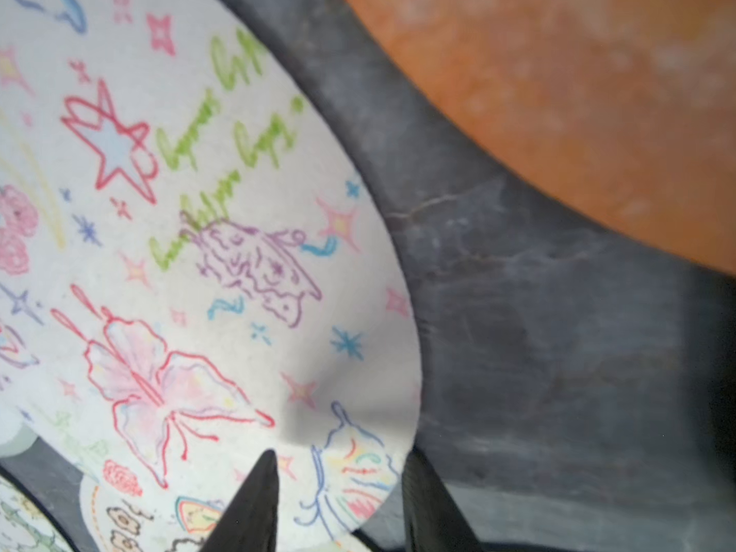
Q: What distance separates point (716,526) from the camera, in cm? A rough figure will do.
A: roughly 8 cm
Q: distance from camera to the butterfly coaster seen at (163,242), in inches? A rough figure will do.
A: roughly 3 in
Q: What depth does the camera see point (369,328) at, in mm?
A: roughly 79 mm
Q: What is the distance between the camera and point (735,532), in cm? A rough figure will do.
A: roughly 8 cm
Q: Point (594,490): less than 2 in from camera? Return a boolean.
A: false
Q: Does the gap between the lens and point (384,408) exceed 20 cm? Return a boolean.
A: false
